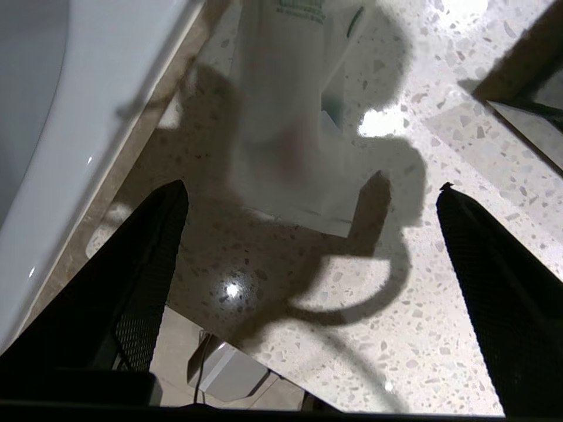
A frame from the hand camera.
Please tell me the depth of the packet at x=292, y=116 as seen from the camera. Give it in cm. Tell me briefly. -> Roughly 14.2 centimeters.
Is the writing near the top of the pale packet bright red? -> No, the writing near the top of the packet is green.
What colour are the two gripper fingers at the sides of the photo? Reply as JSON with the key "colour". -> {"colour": "black"}
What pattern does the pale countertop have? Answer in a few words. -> Speckled, with small flecks
